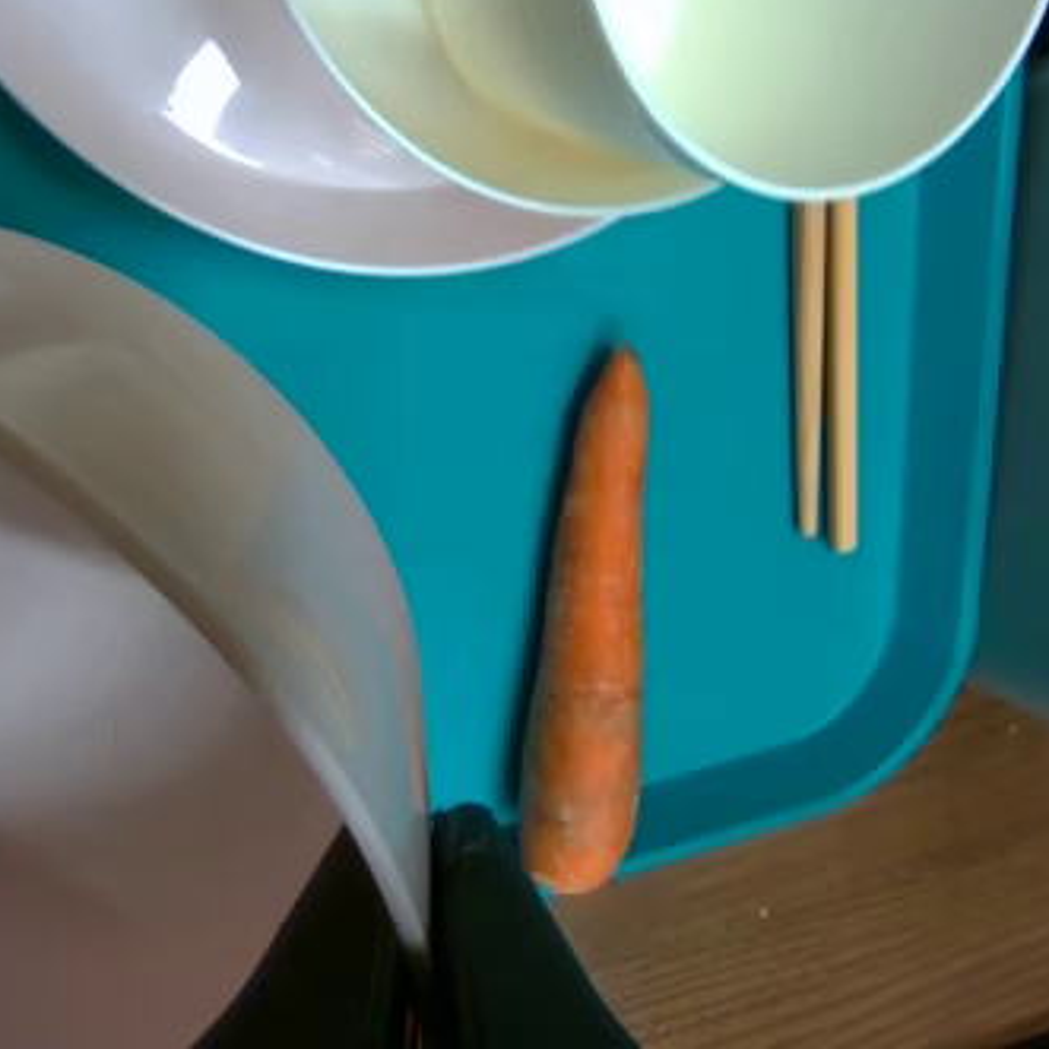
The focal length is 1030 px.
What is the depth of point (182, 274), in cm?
20.6
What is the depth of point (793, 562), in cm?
27.1
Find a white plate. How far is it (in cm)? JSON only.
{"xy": [115, 4], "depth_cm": 18.5}
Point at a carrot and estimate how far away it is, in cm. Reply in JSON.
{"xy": [581, 778], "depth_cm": 23.6}
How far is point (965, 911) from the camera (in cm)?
33.7
